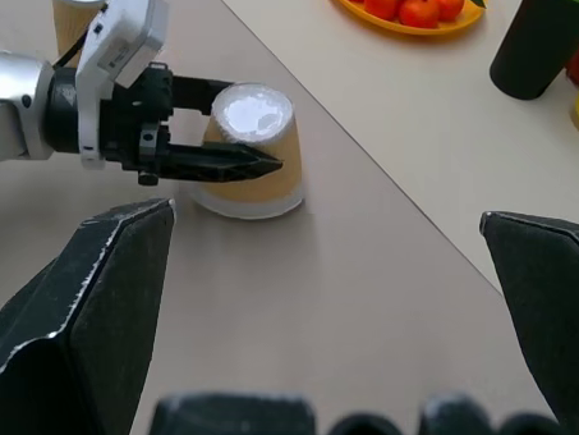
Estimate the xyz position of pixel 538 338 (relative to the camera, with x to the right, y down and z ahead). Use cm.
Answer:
(4.1, 2.0, 8.4)

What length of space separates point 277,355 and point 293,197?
0.116 m

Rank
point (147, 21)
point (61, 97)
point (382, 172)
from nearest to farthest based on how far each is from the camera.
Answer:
point (147, 21)
point (61, 97)
point (382, 172)

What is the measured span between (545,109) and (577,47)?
2.83 inches

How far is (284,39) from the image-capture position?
506mm

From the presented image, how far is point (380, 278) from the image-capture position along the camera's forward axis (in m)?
0.371

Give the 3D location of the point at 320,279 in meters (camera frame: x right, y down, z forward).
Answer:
(0.022, 0.043, 0.362)

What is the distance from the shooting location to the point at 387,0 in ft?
1.705

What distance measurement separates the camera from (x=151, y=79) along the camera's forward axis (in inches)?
11.38

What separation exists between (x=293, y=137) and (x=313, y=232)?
0.079 meters

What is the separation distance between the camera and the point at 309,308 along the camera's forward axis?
34.9 cm

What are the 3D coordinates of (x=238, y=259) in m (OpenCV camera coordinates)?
(-0.036, 0.029, 0.361)

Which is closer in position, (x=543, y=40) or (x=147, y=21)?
(x=147, y=21)

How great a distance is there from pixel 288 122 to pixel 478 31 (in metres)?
0.353

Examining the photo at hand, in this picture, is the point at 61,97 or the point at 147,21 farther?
the point at 61,97

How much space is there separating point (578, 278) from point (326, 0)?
0.545 metres

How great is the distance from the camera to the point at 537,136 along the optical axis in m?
0.481

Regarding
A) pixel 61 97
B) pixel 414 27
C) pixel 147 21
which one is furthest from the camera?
pixel 414 27

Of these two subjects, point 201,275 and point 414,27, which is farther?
point 414,27

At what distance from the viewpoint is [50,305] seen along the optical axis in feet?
0.202

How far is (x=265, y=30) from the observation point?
20.07 inches

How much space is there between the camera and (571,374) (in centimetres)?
7.5

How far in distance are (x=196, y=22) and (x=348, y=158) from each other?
216 millimetres
